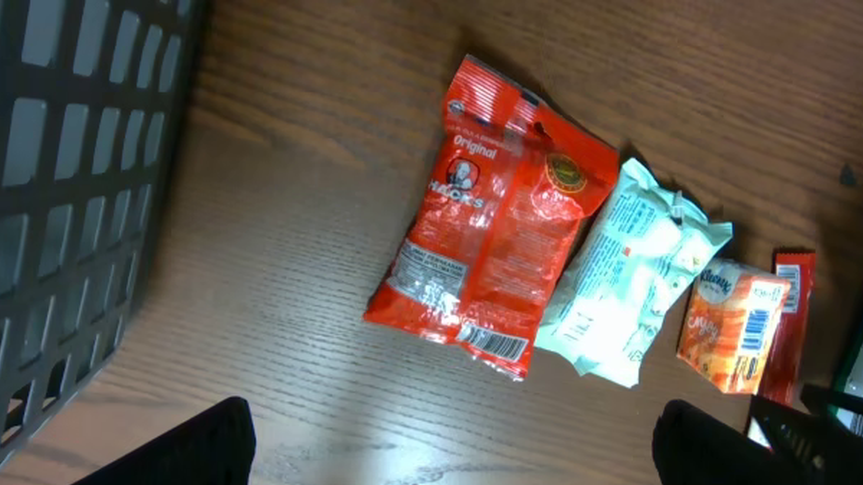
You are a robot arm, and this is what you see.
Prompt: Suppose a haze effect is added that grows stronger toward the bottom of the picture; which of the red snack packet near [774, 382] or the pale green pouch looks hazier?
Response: the red snack packet

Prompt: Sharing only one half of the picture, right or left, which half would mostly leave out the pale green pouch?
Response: left

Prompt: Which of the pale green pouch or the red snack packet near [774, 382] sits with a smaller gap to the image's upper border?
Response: the pale green pouch

